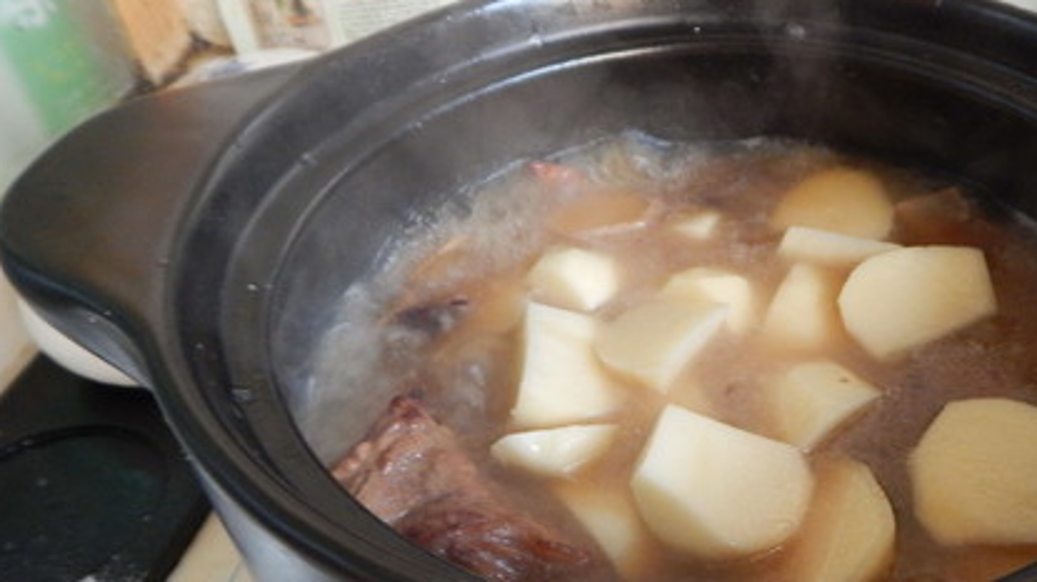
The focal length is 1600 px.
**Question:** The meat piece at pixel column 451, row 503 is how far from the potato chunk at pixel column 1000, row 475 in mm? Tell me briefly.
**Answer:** 132 mm or so.

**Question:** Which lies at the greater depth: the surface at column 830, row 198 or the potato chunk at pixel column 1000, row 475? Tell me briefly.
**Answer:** Looks like the surface at column 830, row 198.

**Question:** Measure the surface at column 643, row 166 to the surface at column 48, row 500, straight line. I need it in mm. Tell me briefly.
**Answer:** approx 219 mm

